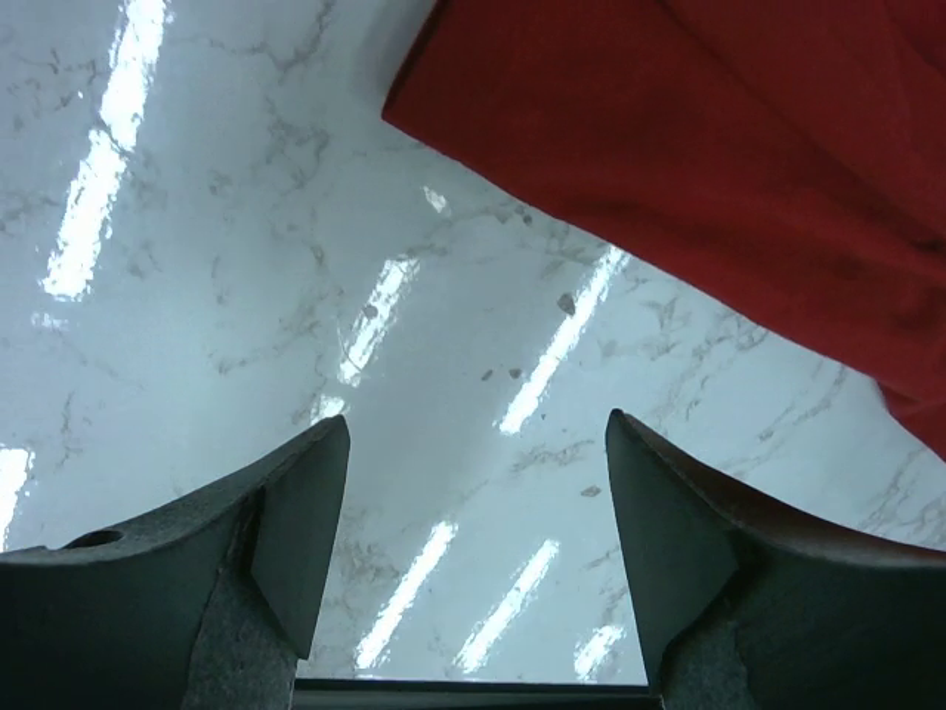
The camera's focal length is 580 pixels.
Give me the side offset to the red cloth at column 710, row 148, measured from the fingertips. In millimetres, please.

Probably 84 millimetres right.

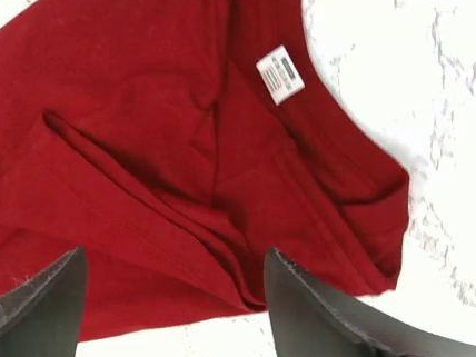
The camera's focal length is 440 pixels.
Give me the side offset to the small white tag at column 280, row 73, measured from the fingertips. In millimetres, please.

Probably 59 millimetres right.

